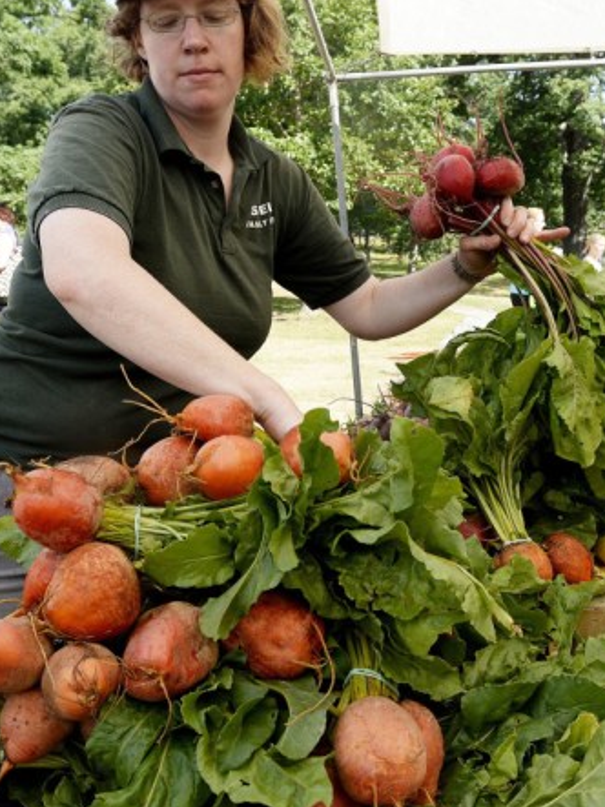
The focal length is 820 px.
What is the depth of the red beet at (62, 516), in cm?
110.1
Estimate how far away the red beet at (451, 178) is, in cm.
193.6
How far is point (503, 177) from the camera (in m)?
1.957
